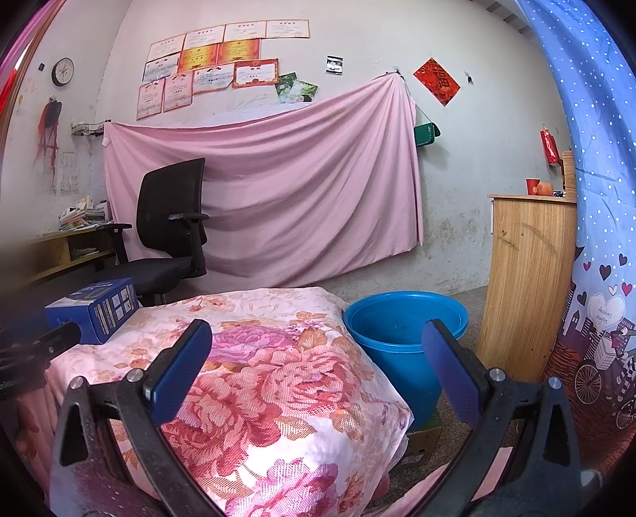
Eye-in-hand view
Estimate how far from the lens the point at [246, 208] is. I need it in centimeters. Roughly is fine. 123 cm
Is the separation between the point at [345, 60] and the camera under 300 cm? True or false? true
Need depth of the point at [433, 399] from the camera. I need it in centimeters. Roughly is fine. 40 cm
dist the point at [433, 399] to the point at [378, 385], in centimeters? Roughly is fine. 25 cm
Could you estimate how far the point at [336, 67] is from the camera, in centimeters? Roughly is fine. 121 cm
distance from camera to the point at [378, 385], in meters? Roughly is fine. 0.28 m
